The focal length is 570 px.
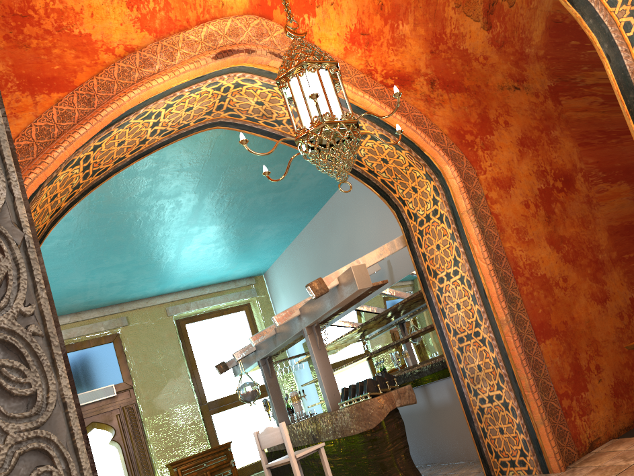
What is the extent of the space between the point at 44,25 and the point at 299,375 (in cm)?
877

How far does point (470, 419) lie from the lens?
599 cm

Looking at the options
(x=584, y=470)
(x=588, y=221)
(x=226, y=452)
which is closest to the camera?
(x=584, y=470)

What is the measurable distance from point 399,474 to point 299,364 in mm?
5005

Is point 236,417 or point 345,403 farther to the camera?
point 236,417

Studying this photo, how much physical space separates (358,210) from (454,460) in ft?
12.9

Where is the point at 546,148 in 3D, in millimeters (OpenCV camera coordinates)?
(2624, -1070, 6401)

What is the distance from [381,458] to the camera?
6.10 m

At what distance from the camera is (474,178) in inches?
229

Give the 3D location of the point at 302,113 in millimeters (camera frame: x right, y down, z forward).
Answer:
(-106, -847, 4140)

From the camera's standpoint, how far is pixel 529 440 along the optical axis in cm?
516

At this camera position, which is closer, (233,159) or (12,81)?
(12,81)

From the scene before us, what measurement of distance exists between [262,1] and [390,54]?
1.34 meters

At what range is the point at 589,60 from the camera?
23.7 feet

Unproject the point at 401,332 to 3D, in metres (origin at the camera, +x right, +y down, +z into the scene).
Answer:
(1.19, 1.35, 8.08)

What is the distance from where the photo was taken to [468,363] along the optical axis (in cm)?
588

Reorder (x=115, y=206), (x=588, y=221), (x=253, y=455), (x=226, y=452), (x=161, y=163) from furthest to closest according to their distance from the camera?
(x=253, y=455), (x=226, y=452), (x=115, y=206), (x=161, y=163), (x=588, y=221)

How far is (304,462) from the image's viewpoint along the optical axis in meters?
8.03

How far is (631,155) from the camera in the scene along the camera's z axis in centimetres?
696

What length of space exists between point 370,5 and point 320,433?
4.84 m

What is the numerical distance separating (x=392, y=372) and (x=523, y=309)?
345 cm

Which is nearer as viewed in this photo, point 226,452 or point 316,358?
point 316,358

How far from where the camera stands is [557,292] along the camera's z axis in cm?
569
